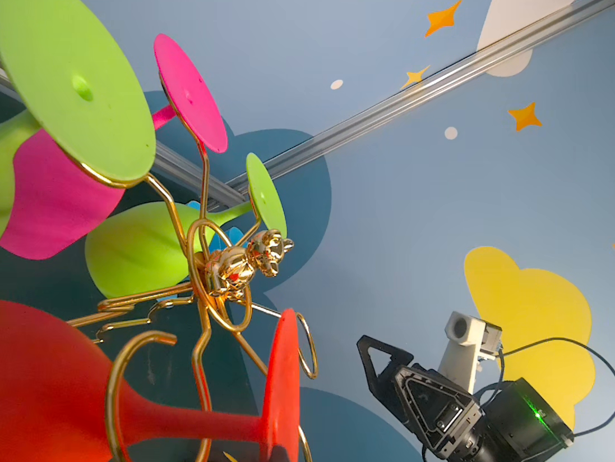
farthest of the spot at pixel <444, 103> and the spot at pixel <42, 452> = The spot at pixel <444, 103>.
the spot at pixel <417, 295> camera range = 83 cm.
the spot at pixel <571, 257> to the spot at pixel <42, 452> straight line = 88 cm.
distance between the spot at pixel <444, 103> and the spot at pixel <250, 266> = 78 cm.
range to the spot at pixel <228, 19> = 52 cm.
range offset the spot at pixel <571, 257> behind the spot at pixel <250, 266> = 56 cm.
